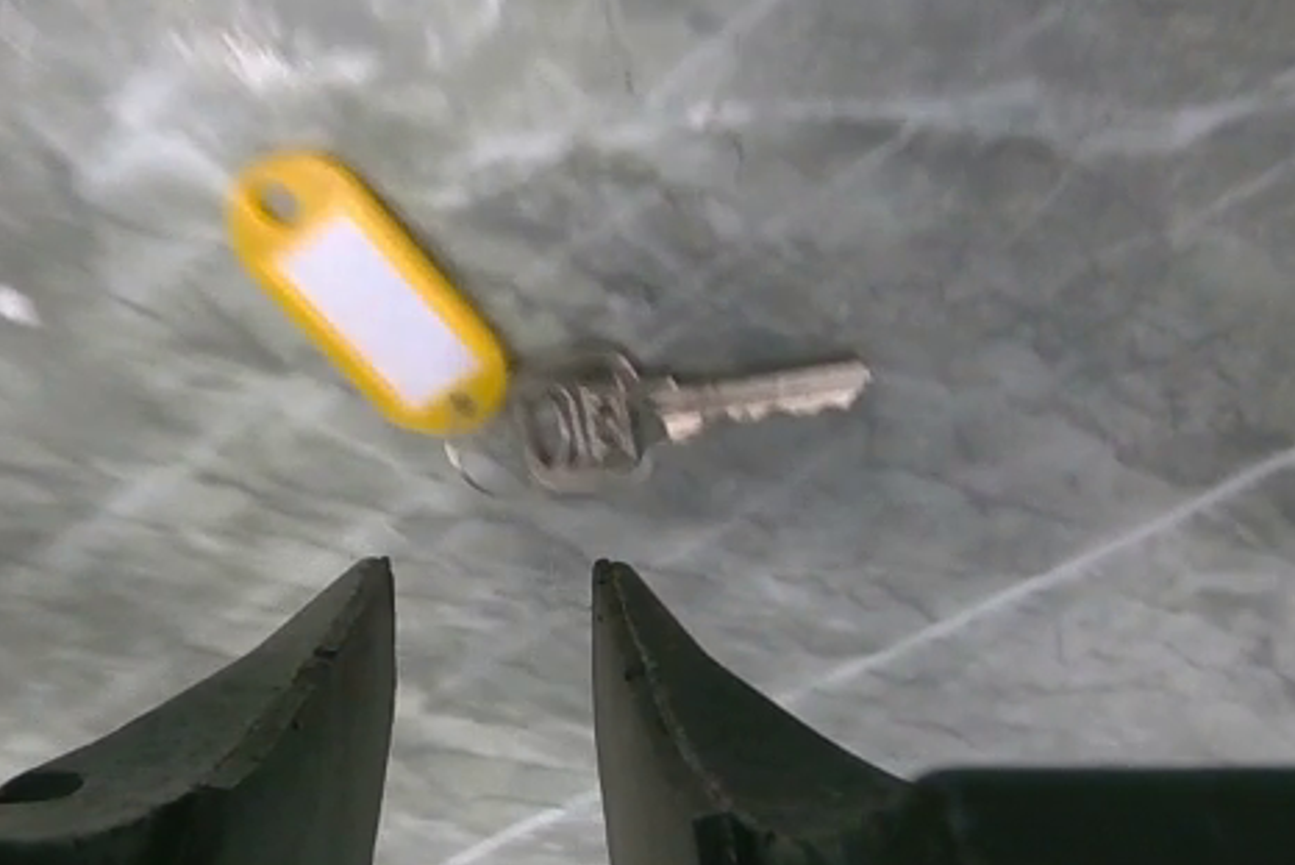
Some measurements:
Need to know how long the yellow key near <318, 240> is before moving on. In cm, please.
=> 5.0 cm.
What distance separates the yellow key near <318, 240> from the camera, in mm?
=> 152 mm.
